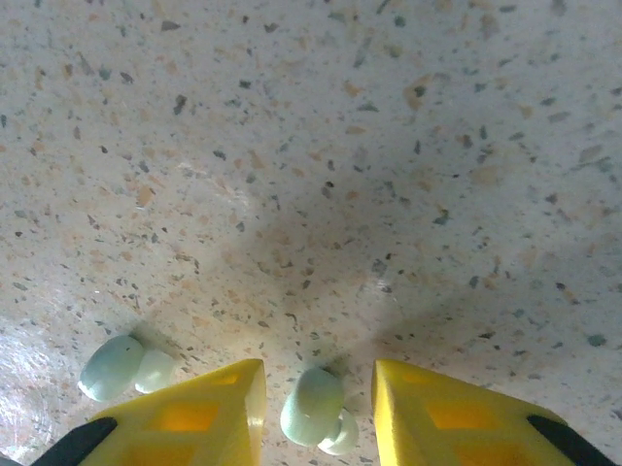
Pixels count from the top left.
- What's the depth to the surface at [437, 386]?
- 0.073 metres
- Checking: how far is the pale mint earbud near [313, 406] from my camera right now?
- 0.095 metres
- Where along the depth axis is the surface at [517, 354], counting from the camera?
- 0.090 metres
- Depth of the surface at [444, 350] from the viewer?
- 0.094 metres
- Find the distance between the surface at [254, 133] and the camera.
- 0.078 metres
- distance camera the surface at [570, 69]
- 0.062 metres
- From where this photo was taken, how far away is the surface at [270, 147]?
- 0.079 metres
